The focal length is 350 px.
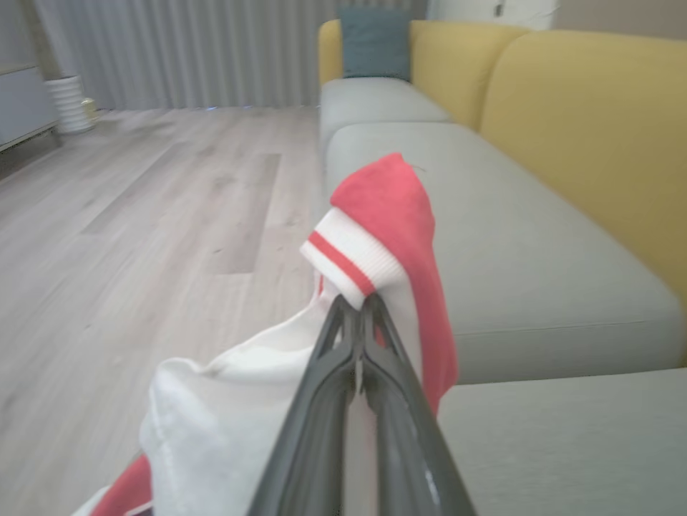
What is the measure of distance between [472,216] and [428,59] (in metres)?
1.698

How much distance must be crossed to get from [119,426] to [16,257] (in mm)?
969

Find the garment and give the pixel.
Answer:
[392,237]

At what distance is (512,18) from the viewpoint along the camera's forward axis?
5.571 feet

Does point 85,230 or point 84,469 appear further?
point 85,230

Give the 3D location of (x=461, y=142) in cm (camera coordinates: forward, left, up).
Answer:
(113.5, -38.4, 37.5)

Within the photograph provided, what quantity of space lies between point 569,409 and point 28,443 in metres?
0.979

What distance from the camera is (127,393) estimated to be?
2.602ft

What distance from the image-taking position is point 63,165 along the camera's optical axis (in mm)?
2048

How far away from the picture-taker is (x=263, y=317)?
0.989 metres

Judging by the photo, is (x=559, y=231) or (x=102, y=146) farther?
(x=102, y=146)

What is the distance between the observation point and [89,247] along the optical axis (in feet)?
4.328

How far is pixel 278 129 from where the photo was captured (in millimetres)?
2648

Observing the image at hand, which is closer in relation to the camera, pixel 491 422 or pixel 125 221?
pixel 491 422

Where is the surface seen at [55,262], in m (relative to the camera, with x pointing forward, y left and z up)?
(1.234, 1.015, -0.016)

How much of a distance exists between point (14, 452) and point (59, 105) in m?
2.637

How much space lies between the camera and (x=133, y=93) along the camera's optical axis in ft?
10.500

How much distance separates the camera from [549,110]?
3.114 feet
